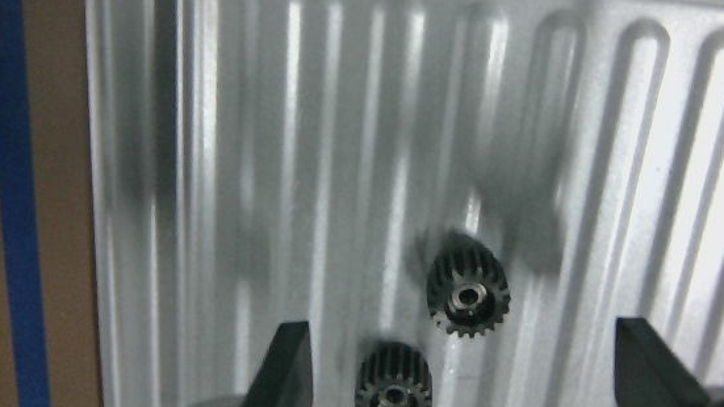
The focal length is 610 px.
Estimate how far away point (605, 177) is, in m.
0.159
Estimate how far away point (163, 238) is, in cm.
16.5
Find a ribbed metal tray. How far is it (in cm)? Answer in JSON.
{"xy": [352, 64], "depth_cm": 15.2}
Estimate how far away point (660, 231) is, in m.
0.163
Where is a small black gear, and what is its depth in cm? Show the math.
Position in the image: (393, 395)
Edges: (356, 388), (430, 388)
Size in pixels = 430 - 356 = 74 px
Real size ≈ 2.0 cm
Depth = focal length · real size / size in pixels = 610 · 2.0 / 74 = 16.5 cm
